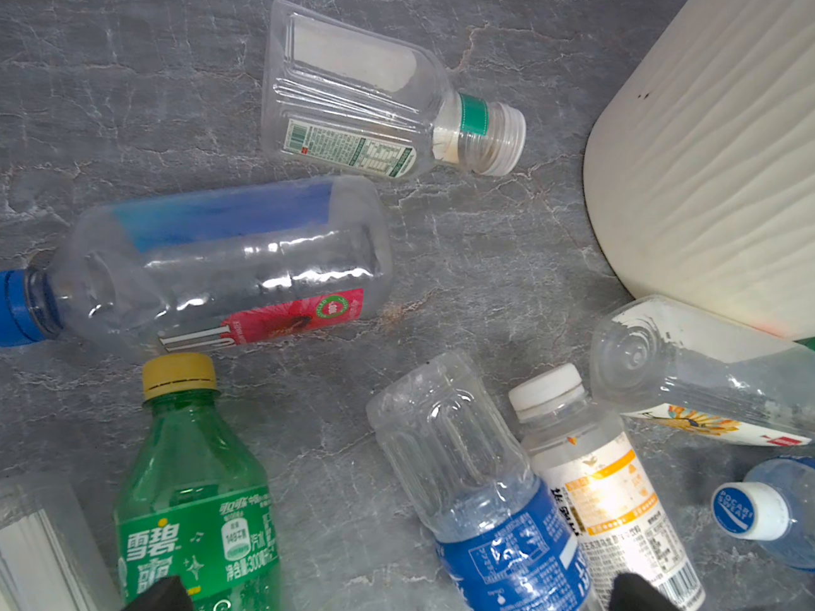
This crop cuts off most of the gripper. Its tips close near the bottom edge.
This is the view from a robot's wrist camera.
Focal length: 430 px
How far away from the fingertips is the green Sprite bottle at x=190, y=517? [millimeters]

101

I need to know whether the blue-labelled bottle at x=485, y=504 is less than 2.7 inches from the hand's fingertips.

No

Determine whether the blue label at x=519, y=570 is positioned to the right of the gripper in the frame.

Yes

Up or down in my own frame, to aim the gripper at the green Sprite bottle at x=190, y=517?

down

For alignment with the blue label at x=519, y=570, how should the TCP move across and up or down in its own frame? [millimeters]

right: 58, down: 73

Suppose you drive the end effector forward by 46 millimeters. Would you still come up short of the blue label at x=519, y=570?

Yes

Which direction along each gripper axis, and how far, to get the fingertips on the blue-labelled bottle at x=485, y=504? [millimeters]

right: 45, down: 53, forward: 83

